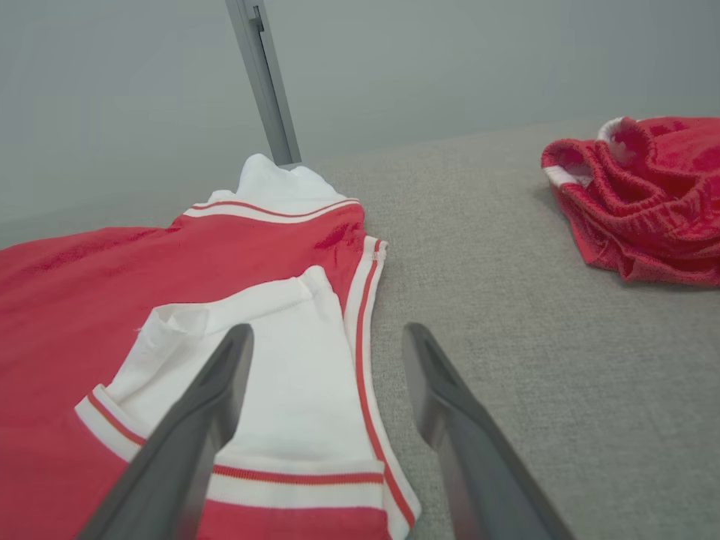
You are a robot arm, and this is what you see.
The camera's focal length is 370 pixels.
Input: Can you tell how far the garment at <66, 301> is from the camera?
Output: 24.6 cm.
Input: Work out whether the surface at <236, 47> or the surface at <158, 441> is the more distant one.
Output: The surface at <236, 47>.
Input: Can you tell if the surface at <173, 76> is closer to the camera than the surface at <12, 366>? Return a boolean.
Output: False
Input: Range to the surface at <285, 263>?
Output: 23.8 cm.
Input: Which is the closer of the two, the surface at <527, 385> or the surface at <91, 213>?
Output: The surface at <527, 385>.
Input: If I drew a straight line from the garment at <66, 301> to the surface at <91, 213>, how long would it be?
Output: 21.1 cm.
